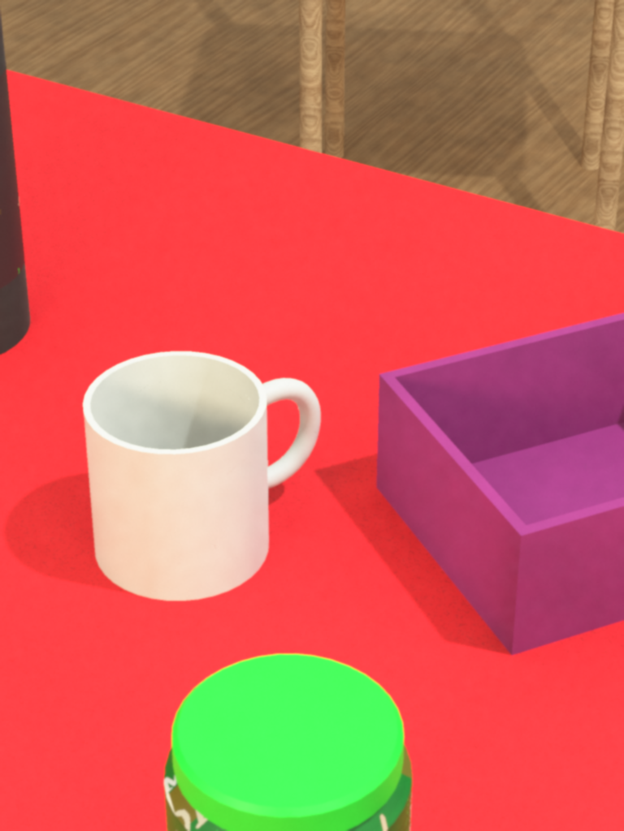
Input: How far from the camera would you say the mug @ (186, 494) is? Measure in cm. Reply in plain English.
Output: I'd estimate 84.9 cm.
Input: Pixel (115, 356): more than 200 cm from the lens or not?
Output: no
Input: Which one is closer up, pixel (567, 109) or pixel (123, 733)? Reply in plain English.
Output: The nearer one is pixel (123, 733).
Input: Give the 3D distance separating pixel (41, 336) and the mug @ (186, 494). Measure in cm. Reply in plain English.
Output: It comes to 25.3 cm.
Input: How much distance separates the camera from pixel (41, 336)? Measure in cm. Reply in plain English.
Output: Roughly 107.0 cm.
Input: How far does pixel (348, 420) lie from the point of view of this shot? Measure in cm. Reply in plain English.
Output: Approximately 100.2 cm.
